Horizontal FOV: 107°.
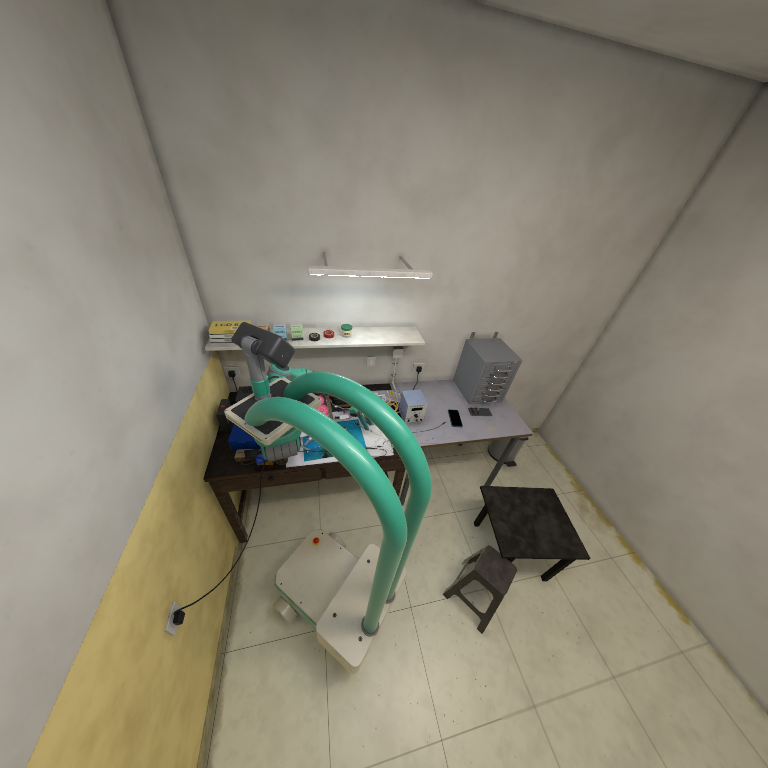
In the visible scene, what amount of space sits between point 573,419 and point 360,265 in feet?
7.379

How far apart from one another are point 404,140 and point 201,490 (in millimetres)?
1812

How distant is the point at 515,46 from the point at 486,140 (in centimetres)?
28.3

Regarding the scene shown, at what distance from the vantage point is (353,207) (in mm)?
1327

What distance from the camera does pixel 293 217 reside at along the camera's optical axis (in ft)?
4.273

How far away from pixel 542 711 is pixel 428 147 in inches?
107.01

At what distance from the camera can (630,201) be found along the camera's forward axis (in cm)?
158.9

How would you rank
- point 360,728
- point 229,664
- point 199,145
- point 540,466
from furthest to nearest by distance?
1. point 540,466
2. point 229,664
3. point 360,728
4. point 199,145

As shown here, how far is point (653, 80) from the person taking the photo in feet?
4.142

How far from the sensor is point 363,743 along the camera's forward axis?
4.132 feet

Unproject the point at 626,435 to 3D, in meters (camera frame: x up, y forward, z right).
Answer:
(-0.375, 2.060, 1.767)

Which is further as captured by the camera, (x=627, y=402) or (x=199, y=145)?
(x=627, y=402)

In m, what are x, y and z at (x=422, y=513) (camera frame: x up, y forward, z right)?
(-0.372, 0.813, 0.111)

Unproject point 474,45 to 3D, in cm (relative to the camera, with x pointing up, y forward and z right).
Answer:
(129.0, 107.7, 34.5)

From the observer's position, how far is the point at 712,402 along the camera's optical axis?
1.600m

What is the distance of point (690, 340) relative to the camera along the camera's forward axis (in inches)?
66.10

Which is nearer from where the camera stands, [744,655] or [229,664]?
[229,664]

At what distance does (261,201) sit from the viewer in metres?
1.240

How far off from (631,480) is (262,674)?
258.1 cm

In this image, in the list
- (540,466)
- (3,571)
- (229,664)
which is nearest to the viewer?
(3,571)

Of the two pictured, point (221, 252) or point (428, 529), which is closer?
point (221, 252)

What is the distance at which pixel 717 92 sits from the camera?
134.4 centimetres

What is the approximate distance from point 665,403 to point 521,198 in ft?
5.199
